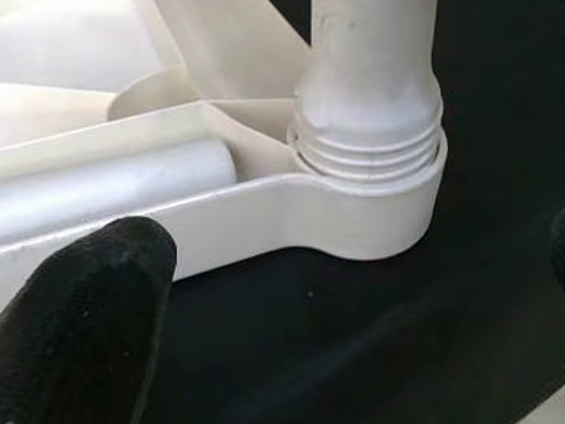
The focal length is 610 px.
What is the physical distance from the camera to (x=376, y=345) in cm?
18.8

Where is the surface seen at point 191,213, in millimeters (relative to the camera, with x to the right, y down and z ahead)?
(-26, 0, 179)

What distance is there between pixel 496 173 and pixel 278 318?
0.365 feet

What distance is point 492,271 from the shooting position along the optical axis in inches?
8.14

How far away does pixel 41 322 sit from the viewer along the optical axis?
70 mm

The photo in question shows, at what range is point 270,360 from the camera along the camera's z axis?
18.4 centimetres

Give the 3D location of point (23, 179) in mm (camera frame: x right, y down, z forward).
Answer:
(-76, -10, 185)

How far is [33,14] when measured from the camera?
0.31 metres

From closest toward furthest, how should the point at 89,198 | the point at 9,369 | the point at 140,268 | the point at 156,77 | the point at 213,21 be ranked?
the point at 9,369 < the point at 140,268 < the point at 89,198 < the point at 156,77 < the point at 213,21

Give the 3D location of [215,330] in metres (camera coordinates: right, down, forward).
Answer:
(-0.020, 0.035, 0.189)

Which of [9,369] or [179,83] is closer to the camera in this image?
[9,369]

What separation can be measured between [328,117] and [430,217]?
5.8 cm

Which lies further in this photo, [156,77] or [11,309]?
[156,77]

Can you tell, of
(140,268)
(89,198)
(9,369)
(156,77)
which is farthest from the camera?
(156,77)

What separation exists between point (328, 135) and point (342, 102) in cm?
1.2

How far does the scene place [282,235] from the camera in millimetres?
199

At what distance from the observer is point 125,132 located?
0.20 meters

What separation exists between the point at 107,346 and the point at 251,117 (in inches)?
5.63

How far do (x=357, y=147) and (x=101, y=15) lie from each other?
0.615 ft

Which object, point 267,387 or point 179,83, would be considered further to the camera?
point 179,83

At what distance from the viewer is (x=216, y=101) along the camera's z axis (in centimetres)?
20.7

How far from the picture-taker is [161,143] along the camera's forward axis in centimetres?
19.9

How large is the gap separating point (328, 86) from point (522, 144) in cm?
11.7
